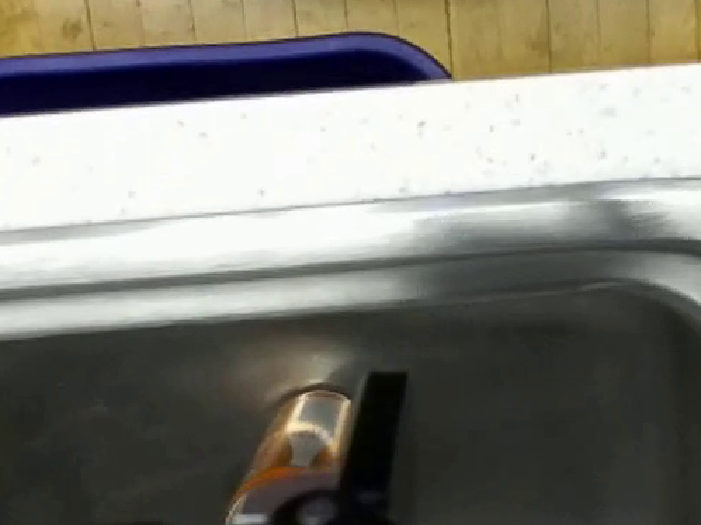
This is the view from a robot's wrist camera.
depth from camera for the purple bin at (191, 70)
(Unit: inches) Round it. Approx. 29 in
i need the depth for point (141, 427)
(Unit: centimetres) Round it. Approx. 47 cm
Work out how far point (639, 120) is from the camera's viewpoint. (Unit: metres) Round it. Approx. 0.36 m
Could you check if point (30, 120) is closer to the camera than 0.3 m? Nope
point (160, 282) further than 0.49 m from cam Nope
